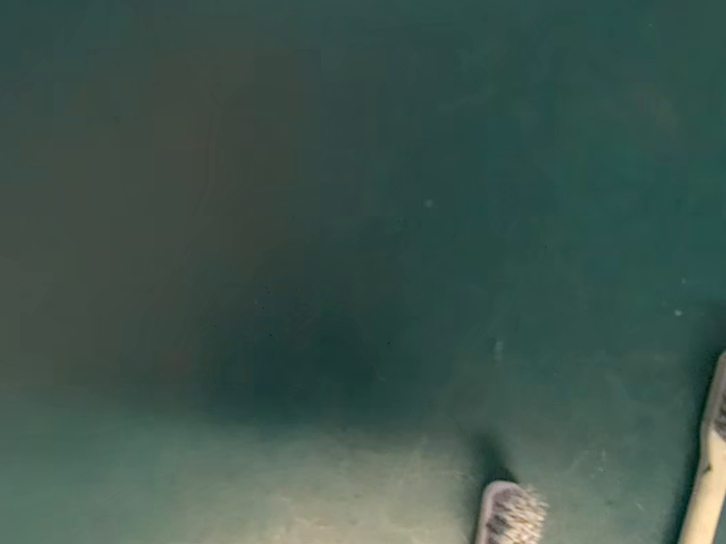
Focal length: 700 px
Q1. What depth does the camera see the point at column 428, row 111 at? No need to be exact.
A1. 159 mm

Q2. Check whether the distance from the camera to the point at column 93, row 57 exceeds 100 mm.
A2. yes

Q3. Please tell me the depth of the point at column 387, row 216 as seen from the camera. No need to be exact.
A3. 158 mm

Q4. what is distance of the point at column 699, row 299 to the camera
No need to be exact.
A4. 165 mm

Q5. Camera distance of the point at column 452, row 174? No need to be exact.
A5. 159 mm

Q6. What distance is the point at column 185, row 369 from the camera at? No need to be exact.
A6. 155 mm

